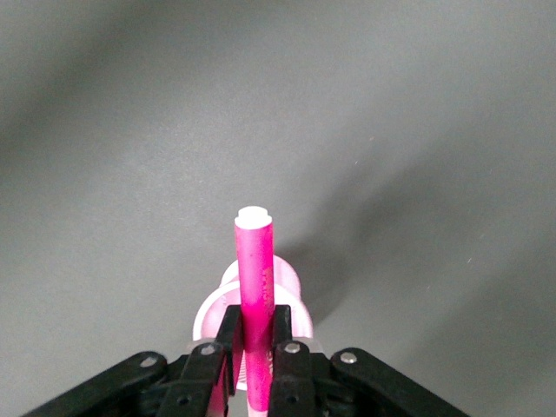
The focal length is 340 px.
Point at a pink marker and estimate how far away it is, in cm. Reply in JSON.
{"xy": [254, 221], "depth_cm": 13.5}
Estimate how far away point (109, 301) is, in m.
0.348
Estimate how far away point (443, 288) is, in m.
0.347
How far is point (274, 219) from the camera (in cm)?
33.8
